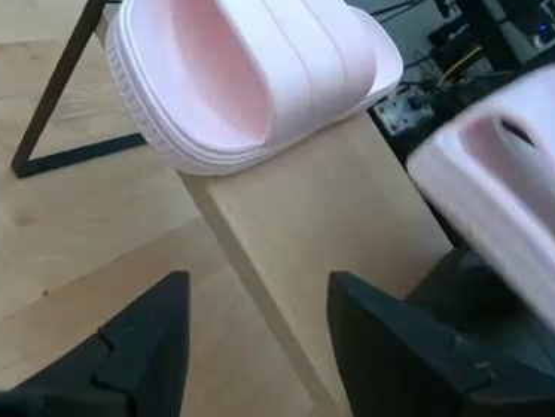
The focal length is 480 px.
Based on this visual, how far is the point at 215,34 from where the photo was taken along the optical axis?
221mm

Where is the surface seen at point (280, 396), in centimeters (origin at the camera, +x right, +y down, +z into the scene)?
(0.1, 14.8, 38.0)

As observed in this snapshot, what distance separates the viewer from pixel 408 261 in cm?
31.7

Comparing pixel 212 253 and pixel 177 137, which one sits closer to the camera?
pixel 177 137

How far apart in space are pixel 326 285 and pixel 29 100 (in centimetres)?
25.9

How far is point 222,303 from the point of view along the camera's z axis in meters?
0.383

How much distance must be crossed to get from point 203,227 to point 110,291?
0.353ft

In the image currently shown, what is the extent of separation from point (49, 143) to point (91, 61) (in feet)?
0.336

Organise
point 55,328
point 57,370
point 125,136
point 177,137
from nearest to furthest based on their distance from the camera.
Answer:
point 57,370 → point 177,137 → point 55,328 → point 125,136

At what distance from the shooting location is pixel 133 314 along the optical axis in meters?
0.079

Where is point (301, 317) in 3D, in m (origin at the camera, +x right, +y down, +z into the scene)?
(0.011, 0.052, 0.230)

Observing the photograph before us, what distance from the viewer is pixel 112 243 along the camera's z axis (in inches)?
13.31

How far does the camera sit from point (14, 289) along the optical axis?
0.275m

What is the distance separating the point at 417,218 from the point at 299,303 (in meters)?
0.153

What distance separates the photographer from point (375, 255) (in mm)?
296

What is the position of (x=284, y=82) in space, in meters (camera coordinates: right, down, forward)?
(0.003, -0.059, 0.228)

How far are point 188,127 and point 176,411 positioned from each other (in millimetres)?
143

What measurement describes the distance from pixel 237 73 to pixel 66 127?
0.635 ft

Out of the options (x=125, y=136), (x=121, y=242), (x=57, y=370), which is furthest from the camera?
(x=125, y=136)

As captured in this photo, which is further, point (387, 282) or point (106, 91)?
point (106, 91)

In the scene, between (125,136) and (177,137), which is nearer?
(177,137)

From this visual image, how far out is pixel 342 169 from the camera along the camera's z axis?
316mm

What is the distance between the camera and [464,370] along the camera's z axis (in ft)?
0.217
